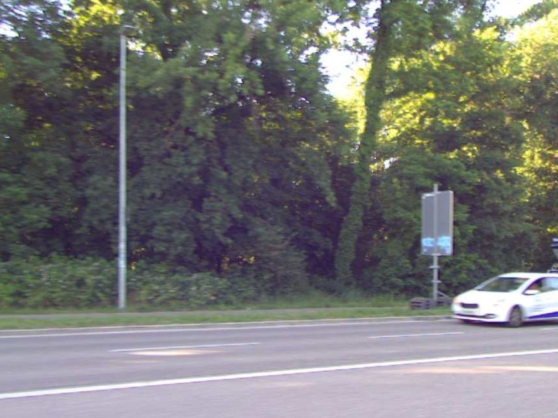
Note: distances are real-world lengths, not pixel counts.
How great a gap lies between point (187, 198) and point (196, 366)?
13.6m

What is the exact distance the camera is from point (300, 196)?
33.7m

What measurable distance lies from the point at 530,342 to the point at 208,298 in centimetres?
1179

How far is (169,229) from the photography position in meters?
21.4

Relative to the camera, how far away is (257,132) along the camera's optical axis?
28060mm

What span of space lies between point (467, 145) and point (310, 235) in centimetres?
1217

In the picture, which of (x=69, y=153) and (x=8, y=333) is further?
(x=69, y=153)

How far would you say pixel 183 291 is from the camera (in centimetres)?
2134

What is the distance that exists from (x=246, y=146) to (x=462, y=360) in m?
13.9

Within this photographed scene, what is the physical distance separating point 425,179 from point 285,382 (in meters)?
20.2

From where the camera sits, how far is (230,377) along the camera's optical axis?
8.18m

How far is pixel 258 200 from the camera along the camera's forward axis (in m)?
26.6

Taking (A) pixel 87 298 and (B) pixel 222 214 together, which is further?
(B) pixel 222 214

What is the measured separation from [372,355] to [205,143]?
13924 millimetres

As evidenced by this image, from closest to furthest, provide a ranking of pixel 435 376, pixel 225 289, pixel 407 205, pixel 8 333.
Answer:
1. pixel 435 376
2. pixel 8 333
3. pixel 225 289
4. pixel 407 205

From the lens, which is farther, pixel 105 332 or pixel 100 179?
pixel 100 179

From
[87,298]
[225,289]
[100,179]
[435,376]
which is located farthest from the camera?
[225,289]

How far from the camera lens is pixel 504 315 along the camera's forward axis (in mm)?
18010

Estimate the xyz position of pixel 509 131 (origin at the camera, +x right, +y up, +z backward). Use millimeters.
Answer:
(10413, 3342, -30121)

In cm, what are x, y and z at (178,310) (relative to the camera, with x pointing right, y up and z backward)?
(-272, -263, -1684)

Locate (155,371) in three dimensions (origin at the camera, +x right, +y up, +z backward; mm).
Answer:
(-1699, -2140, -8506)

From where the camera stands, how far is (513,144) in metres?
29.8

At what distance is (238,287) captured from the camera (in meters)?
23.1
